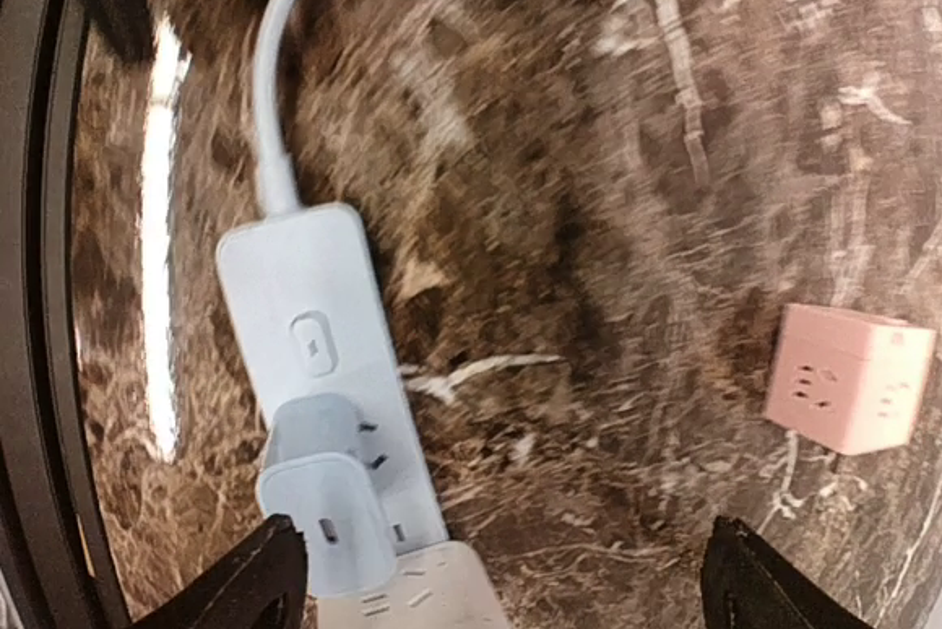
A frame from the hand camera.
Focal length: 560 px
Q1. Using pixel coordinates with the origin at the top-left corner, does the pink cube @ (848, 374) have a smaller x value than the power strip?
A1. No

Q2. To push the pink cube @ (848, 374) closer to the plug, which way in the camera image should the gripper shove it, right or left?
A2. Left

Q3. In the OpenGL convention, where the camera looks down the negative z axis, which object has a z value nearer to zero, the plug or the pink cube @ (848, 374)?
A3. The plug

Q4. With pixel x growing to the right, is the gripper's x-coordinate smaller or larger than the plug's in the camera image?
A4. Larger

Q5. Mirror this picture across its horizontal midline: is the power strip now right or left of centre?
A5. Left

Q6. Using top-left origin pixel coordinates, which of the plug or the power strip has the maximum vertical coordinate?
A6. The plug

